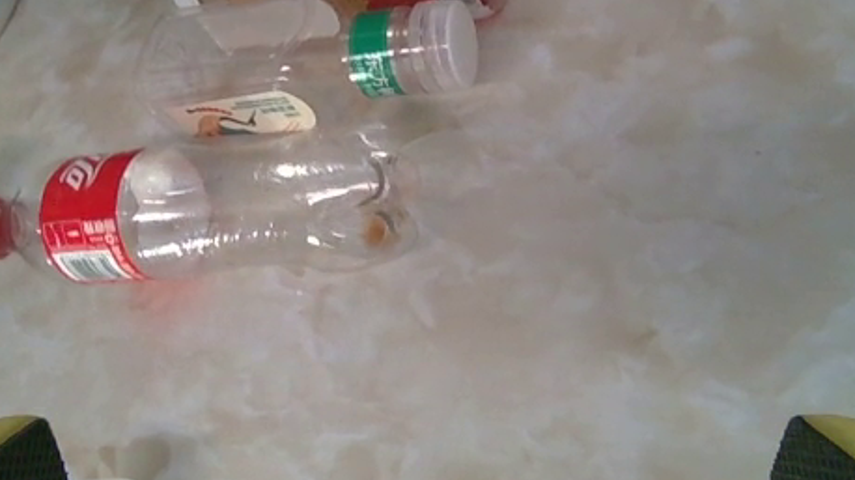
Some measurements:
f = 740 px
### Forward distance along the gripper's pointing direction, fingertips to the green label at (x=372, y=70)? Give it in centimeters.
23.6

### Is the green label at (x=372, y=70) within 1 centimeter of the gripper's line of approach? (yes/no)
no

